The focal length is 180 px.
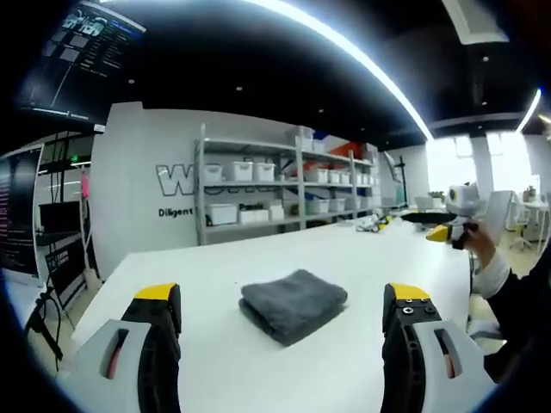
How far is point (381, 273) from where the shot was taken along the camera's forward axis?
51.2cm

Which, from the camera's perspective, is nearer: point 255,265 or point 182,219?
point 255,265

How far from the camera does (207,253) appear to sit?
2.929 feet

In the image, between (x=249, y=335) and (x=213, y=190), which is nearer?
(x=249, y=335)

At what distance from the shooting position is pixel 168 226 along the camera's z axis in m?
2.44

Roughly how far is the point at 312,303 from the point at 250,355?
0.17m

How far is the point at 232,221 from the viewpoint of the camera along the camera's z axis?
8.837 ft

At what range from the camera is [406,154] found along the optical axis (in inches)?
198.64

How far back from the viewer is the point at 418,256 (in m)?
0.57

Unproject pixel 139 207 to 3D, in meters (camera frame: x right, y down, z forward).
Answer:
(-2.105, 0.023, 2.150)

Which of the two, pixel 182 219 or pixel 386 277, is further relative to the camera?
pixel 182 219

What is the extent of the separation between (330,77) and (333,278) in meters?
3.37

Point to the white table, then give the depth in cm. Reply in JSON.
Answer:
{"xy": [215, 267], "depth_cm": 68.3}

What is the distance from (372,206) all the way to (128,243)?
563.8cm

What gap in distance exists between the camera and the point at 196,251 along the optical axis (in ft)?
3.01

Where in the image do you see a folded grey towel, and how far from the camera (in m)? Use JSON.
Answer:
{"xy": [294, 304], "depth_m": 0.328}

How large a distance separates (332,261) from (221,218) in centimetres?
220.2

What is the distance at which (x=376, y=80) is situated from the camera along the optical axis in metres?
2.49

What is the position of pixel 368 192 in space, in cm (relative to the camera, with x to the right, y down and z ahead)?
(259.3, -40.5, 482.2)
